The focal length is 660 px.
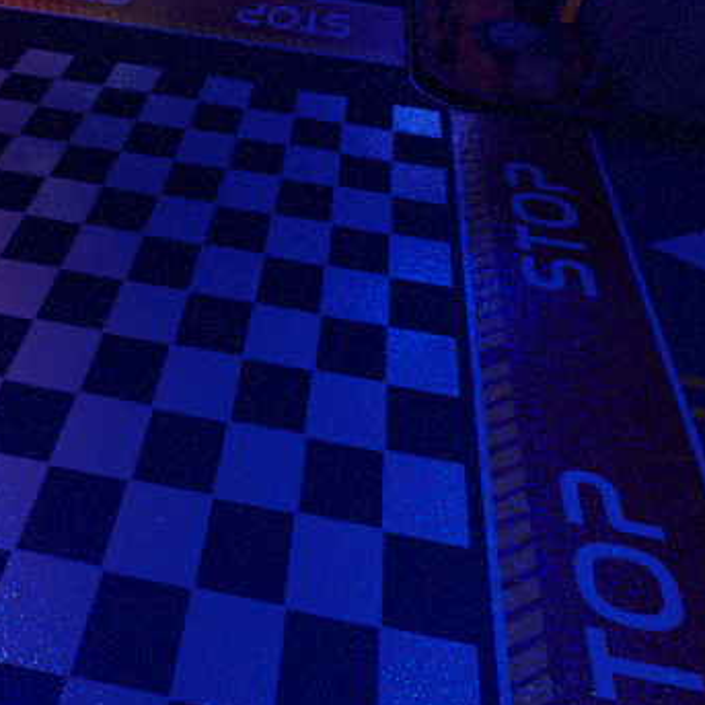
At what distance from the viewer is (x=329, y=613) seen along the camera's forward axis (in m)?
6.90

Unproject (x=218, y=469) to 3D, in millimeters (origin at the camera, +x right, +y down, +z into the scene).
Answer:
(-1518, 1246, 7459)

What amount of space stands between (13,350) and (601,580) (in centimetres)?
700

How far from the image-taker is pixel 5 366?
298 inches

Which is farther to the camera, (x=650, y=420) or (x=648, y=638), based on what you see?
(x=650, y=420)

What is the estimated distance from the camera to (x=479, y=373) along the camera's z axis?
8944 mm

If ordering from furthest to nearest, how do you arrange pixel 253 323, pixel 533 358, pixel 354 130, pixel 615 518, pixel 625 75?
pixel 625 75 → pixel 354 130 → pixel 533 358 → pixel 253 323 → pixel 615 518

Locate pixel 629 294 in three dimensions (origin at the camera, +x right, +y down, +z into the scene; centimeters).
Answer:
(394, -94, 1031)

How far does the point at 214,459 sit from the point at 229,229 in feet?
12.1

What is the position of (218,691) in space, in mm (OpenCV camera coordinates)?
(-1244, 2929, 6324)

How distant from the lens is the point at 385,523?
754 cm

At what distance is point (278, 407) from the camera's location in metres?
8.05

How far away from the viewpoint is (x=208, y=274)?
9020 mm

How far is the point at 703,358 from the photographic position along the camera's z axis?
983 centimetres

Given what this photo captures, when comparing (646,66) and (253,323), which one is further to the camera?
(646,66)

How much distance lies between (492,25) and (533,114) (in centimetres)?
307

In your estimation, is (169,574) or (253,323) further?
(253,323)

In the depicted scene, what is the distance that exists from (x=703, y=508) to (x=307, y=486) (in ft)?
14.6

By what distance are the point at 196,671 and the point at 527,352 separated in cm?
553

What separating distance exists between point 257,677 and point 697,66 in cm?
1202

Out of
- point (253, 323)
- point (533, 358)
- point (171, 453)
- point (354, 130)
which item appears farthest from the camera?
point (354, 130)

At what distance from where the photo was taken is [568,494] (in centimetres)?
820

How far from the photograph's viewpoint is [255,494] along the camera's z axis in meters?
7.40
